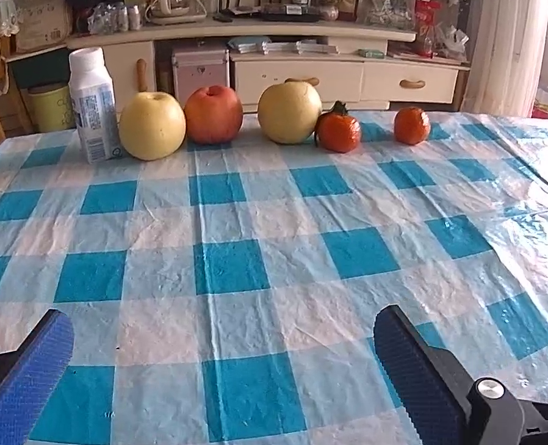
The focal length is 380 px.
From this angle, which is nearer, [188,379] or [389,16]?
[188,379]

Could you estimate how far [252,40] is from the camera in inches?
55.18

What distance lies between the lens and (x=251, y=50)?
55.16 inches

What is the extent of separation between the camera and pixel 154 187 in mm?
378

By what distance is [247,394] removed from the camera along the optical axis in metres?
0.209

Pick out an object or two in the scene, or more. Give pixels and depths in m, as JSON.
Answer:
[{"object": "yellow apple", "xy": [152, 124], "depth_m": 0.388}, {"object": "white bottle", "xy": [93, 103], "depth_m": 0.371}]

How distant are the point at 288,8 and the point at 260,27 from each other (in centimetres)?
16.1

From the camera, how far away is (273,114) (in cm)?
44.2

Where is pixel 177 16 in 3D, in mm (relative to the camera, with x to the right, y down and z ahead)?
(-355, -803, 1271)

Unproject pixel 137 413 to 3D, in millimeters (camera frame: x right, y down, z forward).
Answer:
(-76, 113, 190)

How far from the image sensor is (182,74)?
4.299ft

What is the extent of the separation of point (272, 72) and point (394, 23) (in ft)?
2.016

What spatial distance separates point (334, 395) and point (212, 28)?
139.2 centimetres

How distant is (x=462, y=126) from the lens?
1.858 feet

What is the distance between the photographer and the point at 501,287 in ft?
0.934

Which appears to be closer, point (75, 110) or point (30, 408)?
point (30, 408)

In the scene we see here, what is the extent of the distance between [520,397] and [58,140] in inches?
23.51

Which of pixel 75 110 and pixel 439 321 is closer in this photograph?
pixel 439 321
